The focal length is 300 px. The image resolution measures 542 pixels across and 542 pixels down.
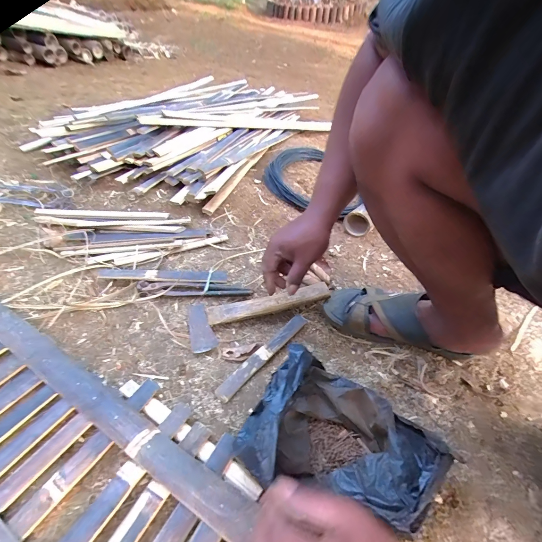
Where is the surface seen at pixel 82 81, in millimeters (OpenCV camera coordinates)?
(-961, -962, 1514)

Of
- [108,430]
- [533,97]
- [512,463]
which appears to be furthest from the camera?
[512,463]

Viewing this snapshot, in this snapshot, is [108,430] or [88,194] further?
[88,194]

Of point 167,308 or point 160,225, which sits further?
point 160,225

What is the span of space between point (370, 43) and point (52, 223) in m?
0.711

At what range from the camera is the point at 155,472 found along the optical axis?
346 mm

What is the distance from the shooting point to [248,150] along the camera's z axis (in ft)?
3.121

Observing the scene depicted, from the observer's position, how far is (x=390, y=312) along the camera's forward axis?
1.779 feet

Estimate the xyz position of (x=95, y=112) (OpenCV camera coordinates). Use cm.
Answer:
(-56.4, -50.5, 94.9)

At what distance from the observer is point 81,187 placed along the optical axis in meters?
0.758

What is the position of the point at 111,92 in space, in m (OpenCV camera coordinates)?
(-0.734, -0.816, 1.362)

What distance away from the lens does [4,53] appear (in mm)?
1487

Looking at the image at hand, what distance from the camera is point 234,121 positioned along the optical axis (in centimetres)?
105.4

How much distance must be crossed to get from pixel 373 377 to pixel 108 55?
8.217 ft

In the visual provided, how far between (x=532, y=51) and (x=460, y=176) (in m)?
0.124

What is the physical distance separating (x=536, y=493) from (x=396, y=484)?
0.227 m

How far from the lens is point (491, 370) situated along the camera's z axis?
1.685ft

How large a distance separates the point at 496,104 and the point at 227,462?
1.451ft

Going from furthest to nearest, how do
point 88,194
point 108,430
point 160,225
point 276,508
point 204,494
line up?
point 88,194, point 160,225, point 108,430, point 204,494, point 276,508

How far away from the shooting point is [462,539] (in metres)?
0.357

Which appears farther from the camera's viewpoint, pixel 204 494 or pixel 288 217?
pixel 288 217

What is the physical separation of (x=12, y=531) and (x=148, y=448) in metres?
0.146

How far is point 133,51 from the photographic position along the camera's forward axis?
2179 millimetres
